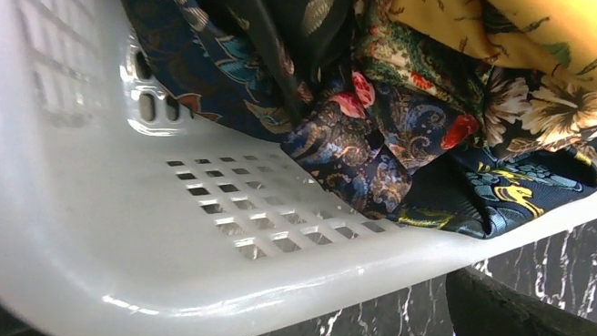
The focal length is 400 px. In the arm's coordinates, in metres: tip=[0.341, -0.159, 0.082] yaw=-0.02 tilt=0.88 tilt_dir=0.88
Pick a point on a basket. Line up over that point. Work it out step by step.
Basket: at (157, 269)
Where the gripper would land: (250, 231)
Gap right in the image ≈ -0.066 m
Gap up in the image ≈ 0.023 m, after correcting for the viewing angle (in raw pixels, the point is below the landing spot)
Image right, in the arm's axes = (cos(yaw), sin(yaw)) = (cos(-0.02), sin(-0.02)) = (1.000, -0.020)
Image up, in the arm's axes = (-sin(yaw), cos(yaw)) = (0.020, 1.000)
Move = gap right × image right + gap up × image up = -0.066 × (1.000, -0.020) + 0.023 × (0.020, 1.000) = (-0.066, 0.024) m
New position = tip + move = (0.341, -0.159) + (-0.066, 0.024) = (0.275, -0.135) m
Distance to move = √((-0.066)² + 0.024²) = 0.070 m
Lined up before moving (within 0.02 m)? 0.070 ≥ 0.02, so no
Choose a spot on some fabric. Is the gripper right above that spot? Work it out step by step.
Fabric: at (546, 114)
Where the gripper would land: (250, 231)
Gap right in the image ≈ 0.034 m
Gap up in the image ≈ 0.056 m
Image right, in the arm's axes = (cos(yaw), sin(yaw)) = (cos(-0.02), sin(-0.02)) = (1.000, -0.020)
Image up, in the arm's axes = (-sin(yaw), cos(yaw)) = (0.020, 1.000)
Move = gap right × image right + gap up × image up = 0.034 × (1.000, -0.020) + 0.056 × (0.020, 1.000) = (0.035, 0.055) m
New position = tip + move = (0.341, -0.159) + (0.035, 0.055) = (0.376, -0.104) m
Distance to move = √(0.035² + 0.055²) = 0.065 m
Lined up (within 0.02 m)? 0.065 ≥ 0.02, so no
